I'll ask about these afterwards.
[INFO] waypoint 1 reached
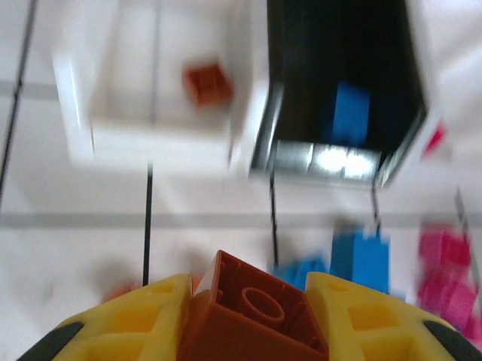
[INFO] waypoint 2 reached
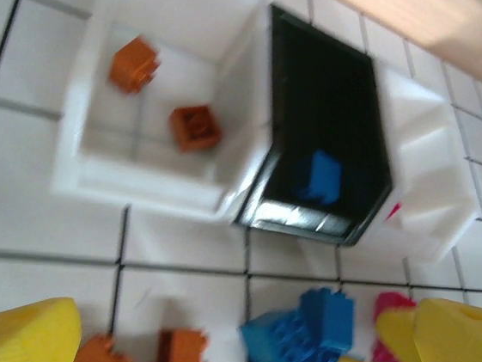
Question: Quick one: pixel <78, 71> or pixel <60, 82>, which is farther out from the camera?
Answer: Pixel <60, 82>.

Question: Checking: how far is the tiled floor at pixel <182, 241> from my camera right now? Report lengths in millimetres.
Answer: ~256mm.

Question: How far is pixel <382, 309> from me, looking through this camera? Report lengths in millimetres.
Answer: ~317mm.

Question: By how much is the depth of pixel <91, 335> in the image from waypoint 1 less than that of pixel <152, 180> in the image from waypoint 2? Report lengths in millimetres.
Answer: 157mm.

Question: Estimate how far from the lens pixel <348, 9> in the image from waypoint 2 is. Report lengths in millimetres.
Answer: ~503mm.

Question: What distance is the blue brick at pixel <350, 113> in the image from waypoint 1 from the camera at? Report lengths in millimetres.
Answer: ~249mm.

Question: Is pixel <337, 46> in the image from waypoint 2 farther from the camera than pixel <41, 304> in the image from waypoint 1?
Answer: Yes.

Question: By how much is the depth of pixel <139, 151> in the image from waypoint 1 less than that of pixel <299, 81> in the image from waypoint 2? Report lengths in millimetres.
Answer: 151mm.

